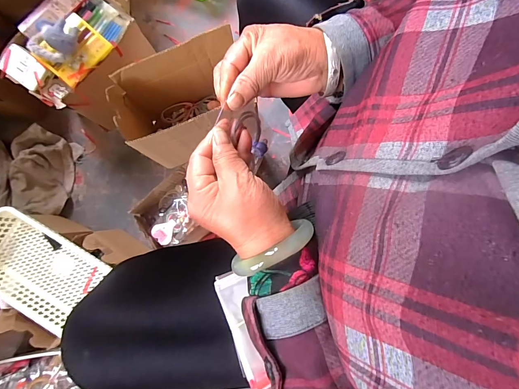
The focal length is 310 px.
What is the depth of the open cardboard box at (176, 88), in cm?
51.4
